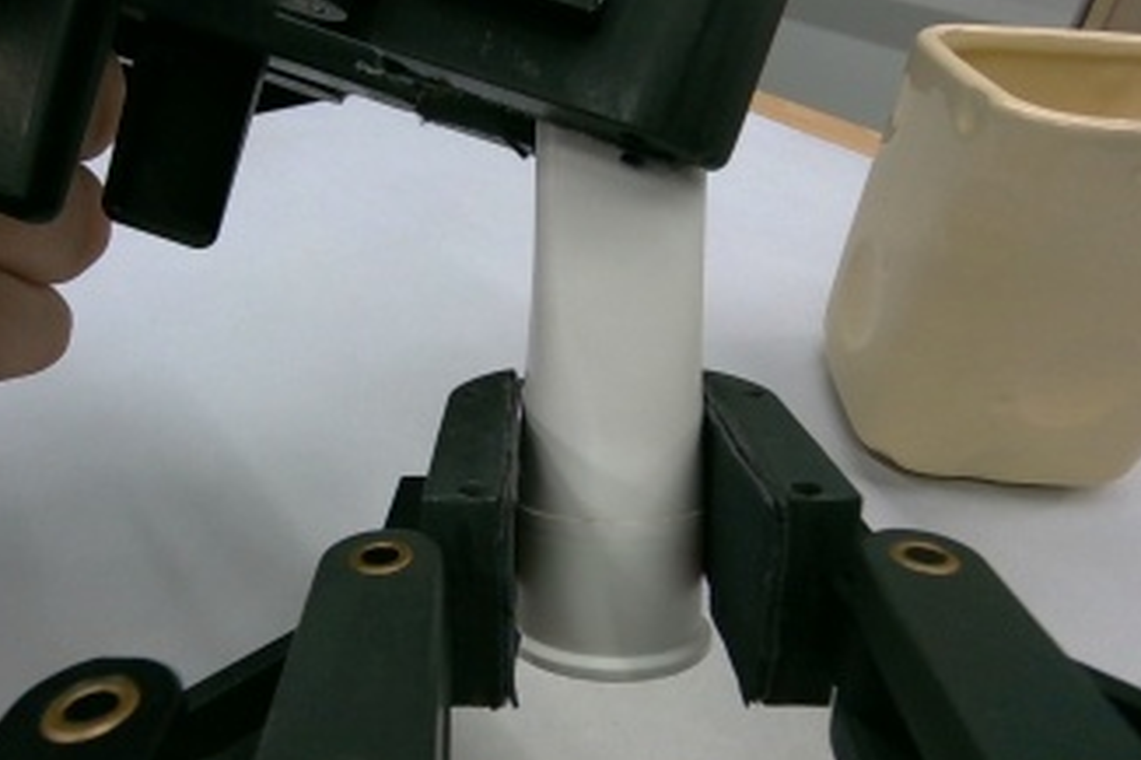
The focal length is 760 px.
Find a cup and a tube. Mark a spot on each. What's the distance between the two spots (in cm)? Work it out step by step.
Cup: pixel (1076, 243), depth ≈ 16.9 cm
Tube: pixel (610, 401), depth ≈ 7.6 cm
Gap across the image ≈ 11.8 cm
Depth gap = 16.9 - 7.6 = 9.3 cm
Total distance = √(gap across the image² + depth gap²) = √(11.8² + 9.3²) = 15.0 cm
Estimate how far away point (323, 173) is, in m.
0.384
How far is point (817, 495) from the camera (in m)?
0.065
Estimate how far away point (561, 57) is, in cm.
6.2
